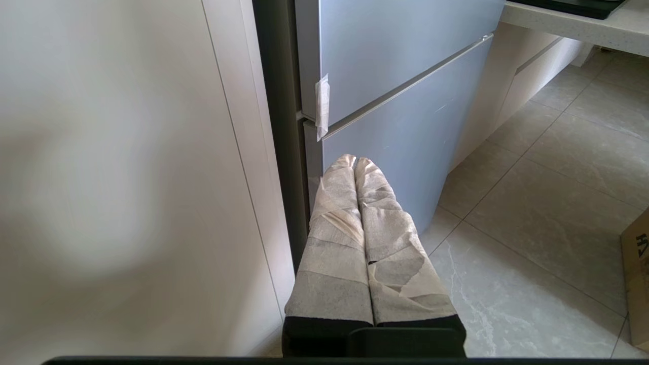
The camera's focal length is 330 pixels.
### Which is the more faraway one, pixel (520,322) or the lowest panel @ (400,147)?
Pixel (520,322).

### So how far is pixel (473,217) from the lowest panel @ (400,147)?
86.7 cm.

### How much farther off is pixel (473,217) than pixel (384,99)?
82.6 cm.

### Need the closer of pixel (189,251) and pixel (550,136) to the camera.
Pixel (189,251).

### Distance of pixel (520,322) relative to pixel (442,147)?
67.8 cm.

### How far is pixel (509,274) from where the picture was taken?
125.2 cm.

